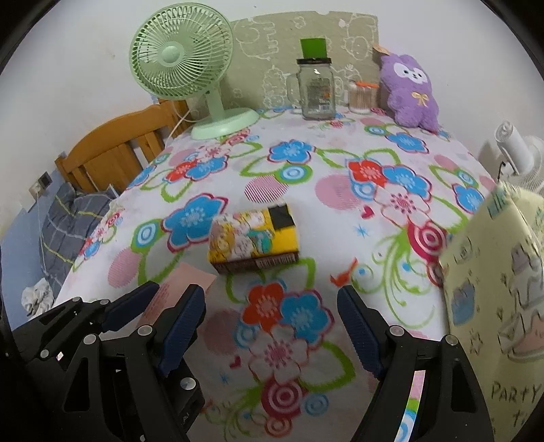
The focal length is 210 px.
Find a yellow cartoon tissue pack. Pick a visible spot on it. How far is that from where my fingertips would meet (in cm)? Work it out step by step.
Where the fingertips would meet: pixel (272, 290), depth ≈ 12.9 cm
Yellow cartoon tissue pack: pixel (252, 240), depth ≈ 16.8 cm
Forward = object depth - fingertip depth = 16.8 - 12.9 = 3.9 cm
Right of the fingertips ≈ -1.6 cm
Down from the fingertips ≈ -3.1 cm
Straight-line distance = √(forward² + right² + down²) = √(3.9² + (-1.6)² + (-3.1)²) = 5.2 cm
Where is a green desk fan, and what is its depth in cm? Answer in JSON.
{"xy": [178, 69], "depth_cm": 26.3}
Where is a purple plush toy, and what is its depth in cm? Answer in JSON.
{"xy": [410, 99], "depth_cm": 30.4}
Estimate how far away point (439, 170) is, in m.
0.23
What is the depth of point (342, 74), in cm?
40.7
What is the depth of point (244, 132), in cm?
40.2
